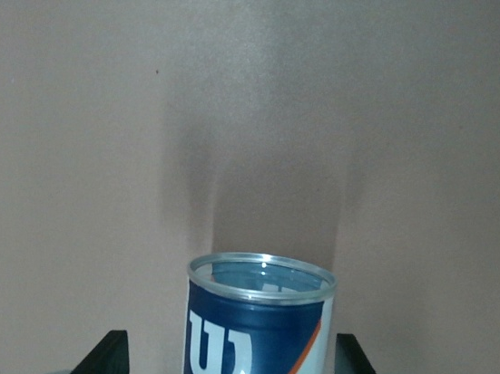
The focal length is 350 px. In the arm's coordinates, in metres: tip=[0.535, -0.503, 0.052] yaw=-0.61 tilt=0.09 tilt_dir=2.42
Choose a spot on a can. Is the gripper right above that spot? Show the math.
Can: pixel (260, 307)
Spot straight below the gripper: (232, 353)
Error right in the picture ~ 0.016 m
Error up in the picture ~ 0.028 m
Picture right, in the arm's axes = (cos(yaw), sin(yaw)) = (cos(-0.61), sin(-0.61)) = (0.820, -0.573)
Picture up, in the arm's axes = (-sin(yaw), cos(yaw)) = (0.573, 0.820)
Move = error right * picture right + error up * picture up = 0.016 * (0.820, -0.573) + 0.028 * (0.573, 0.820) = (0.029, 0.014) m
New position = tip + move = (0.535, -0.503) + (0.029, 0.014) = (0.564, -0.489) m
Length of the move = sqrt(0.029**2 + 0.014**2) = 0.032 m
Lined up (within 0.02 m)? 0.032 >= 0.02, so no
